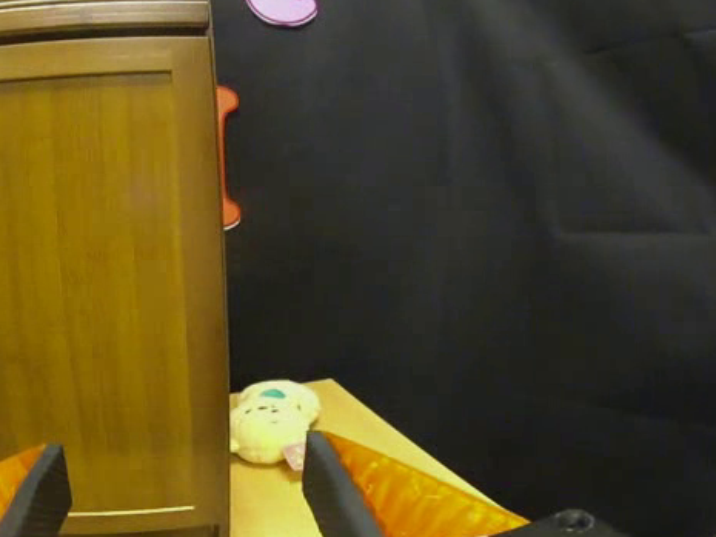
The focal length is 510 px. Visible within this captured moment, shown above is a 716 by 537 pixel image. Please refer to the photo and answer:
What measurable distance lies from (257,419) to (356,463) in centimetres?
67.8

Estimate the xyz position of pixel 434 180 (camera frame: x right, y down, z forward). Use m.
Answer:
(0.191, -0.226, 1.146)

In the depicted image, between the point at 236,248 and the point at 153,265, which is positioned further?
the point at 236,248

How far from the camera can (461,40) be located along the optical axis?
1043 millimetres

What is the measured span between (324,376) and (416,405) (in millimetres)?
279

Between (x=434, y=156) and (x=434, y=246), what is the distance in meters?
0.238

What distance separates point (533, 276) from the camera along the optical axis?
3.246 feet

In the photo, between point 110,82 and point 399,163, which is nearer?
point 110,82

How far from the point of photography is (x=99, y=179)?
1.083ft

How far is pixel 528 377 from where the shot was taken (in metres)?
1.001

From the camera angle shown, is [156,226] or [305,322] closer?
[156,226]

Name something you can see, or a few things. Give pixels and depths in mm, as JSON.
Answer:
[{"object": "small plush toy", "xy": [271, 423], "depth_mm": 757}]

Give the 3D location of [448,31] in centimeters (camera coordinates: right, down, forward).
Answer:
(27.0, -62.1, 106.1)

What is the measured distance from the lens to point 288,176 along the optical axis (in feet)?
3.369

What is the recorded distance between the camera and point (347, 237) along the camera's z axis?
109.8 centimetres

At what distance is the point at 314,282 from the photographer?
1092 millimetres

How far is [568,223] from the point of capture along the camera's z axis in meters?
0.912
